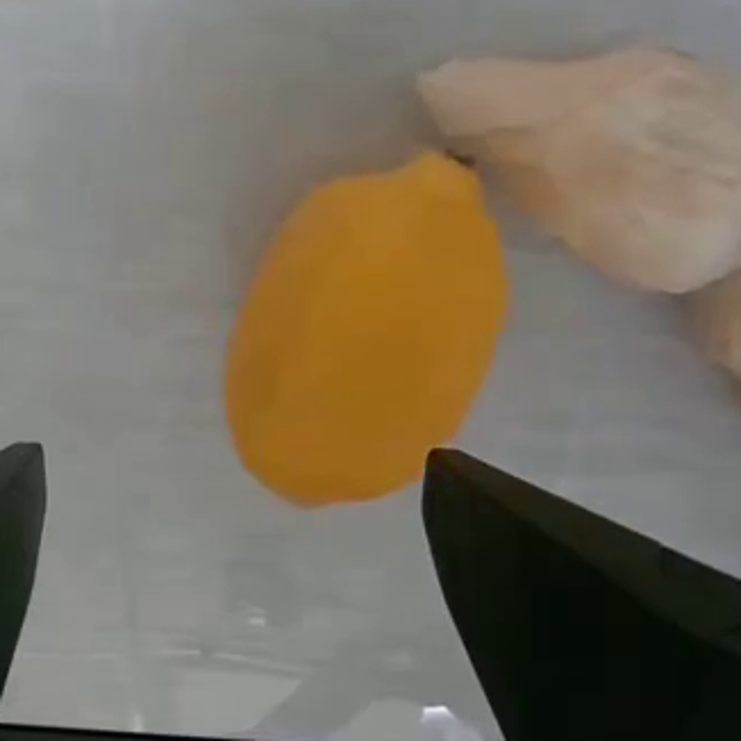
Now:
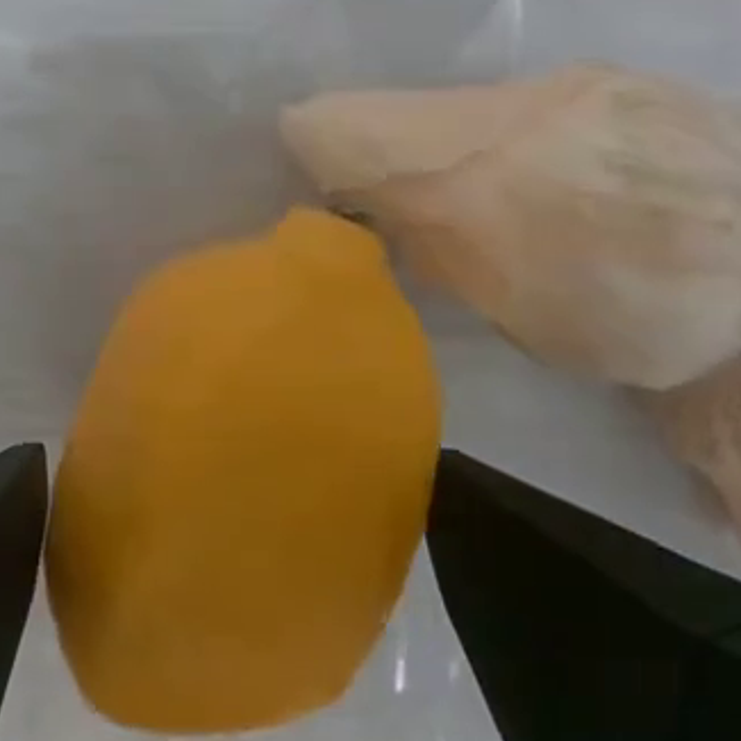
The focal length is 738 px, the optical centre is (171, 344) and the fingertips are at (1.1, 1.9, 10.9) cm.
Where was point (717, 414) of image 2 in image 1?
[734, 320]
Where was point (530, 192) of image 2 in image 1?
[594, 147]
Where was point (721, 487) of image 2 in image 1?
out of view
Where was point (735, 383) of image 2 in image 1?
out of view
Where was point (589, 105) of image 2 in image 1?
[647, 87]
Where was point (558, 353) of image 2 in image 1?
[604, 265]
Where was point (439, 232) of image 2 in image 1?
[527, 171]
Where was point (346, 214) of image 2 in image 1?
[458, 157]
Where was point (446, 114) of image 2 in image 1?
[541, 86]
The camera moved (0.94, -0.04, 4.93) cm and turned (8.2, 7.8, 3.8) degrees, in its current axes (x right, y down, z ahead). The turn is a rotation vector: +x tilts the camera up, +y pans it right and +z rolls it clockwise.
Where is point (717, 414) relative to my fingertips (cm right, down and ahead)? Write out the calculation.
Same point in image 1: (734, 320)
Lens distortion: small
Corrected for the turn = (734, 320) rotated by (-8.2, -7.8, -3.8) degrees = (591, 392)
Parallax in x = 591 - 717 = -126 px
Pixels from centre = 591 - 171 = 420 px
Depth = (focal length · move right - pixels from centre · move ahead) / parallax = (738 · 0.94 - 420 · 4.93) / (-126) = (693.72 - 2070.6) / (-126) = -1376.88 / (-126) = 10.9 cm
Right of the camera = (x - centre x) · depth / focal length = (717 - 171) · 10.9 / 738 = 8.1 cm
Down from the camera = (y - centre y) · depth / focal length = (414 - 344) · 10.9 / 738 = 1.0 cm
Offset = (right, down, depth) - fingertips = (8.1, 1.0, 10.9) - (1.1, 1.9, 10.9) = (7.0, -0.9, 0.0) cm
Between the fingers? no
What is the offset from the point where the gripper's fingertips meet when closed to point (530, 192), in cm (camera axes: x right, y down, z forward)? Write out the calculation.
Same point in image 1: (594, 147)
Lens distortion: small
Corrected for the turn = (594, 147) rotated by (-8.2, -7.8, -3.8) degrees = (451, 244)
Parallax in x = 451 - 530 = -79 px
Pixels from centre = 451 - 171 = 280 px
Depth = (focal length · move right - pixels from centre · move ahead) / parallax = (738 · 0.94 - 280 · 4.93) / (-79) = (693.72 - 1380.4) / (-79) = -686.68 / (-79) = 8.7 cm
Right of the camera = (x - centre x) · depth / focal length = (530 - 171) · 8.7 / 738 = 4.2 cm
Down from the camera = (y - centre y) · depth / focal length = (192 - 344) · 8.7 / 738 = -1.8 cm
Offset = (right, down, depth) - fingertips = (4.2, -1.8, 8.7) - (1.1, 1.9, 10.9) = (3.1, -3.7, -2.2) cm
Between the fingers? no
